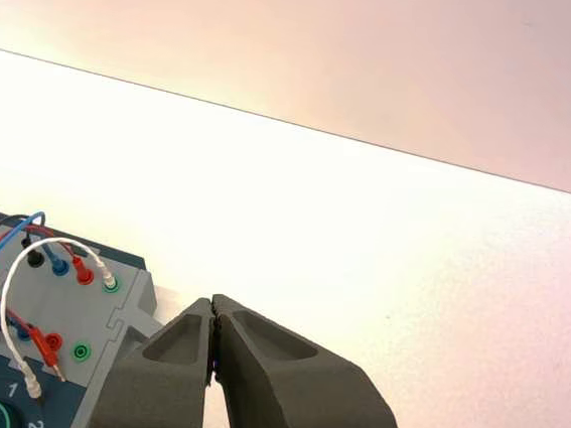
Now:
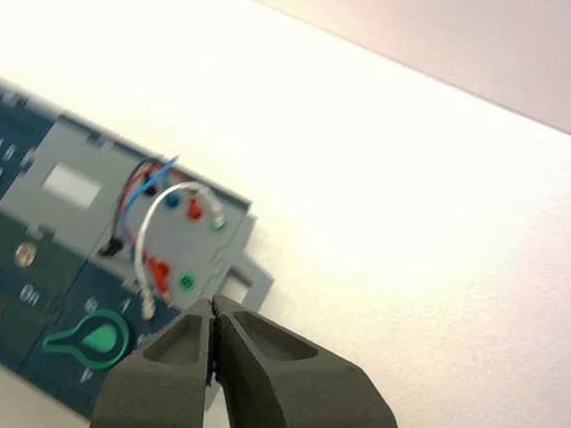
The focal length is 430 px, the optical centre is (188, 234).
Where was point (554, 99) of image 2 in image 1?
[420, 131]
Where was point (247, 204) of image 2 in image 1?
[140, 262]
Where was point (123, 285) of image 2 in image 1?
[10, 365]
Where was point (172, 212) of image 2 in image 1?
[61, 279]
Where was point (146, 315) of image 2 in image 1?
[31, 395]
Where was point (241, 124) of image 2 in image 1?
[140, 190]
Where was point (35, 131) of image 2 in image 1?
out of view
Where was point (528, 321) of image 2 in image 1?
[452, 341]
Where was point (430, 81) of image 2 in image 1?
[313, 130]
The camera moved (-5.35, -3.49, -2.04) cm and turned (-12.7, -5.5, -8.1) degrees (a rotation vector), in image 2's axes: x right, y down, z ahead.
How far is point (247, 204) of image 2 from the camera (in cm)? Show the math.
In image 1: (140, 262)
Lens distortion: small
With the camera's turn undone = (140, 262) rotated by (12.7, 5.5, 8.1) degrees = (184, 162)
Parallax in x = 184 - 247 = -63 px
Pixels from centre = 184 - 188 = -4 px
Depth = (focal length · move right - pixels from centre · move ahead) / parallax = (430 · (-5.35) - (-4) · (-2.04)) / (-63) = (-2300.5 - 8.16) / (-63) = -2308.66 / (-63) = 36.6 cm
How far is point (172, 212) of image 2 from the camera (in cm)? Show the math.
In image 1: (61, 279)
Lens distortion: small
With the camera's turn undone = (61, 279) rotated by (12.7, 5.5, 8.1) degrees = (106, 168)
Parallax in x = 106 - 172 = -66 px
Pixels from centre = 106 - 188 = -82 px
Depth = (focal length · move right - pixels from centre · move ahead) / parallax = (430 · (-5.35) - (-82) · (-2.04)) / (-66) = (-2300.5 - 167.28) / (-66) = -2467.78 / (-66) = 37.4 cm
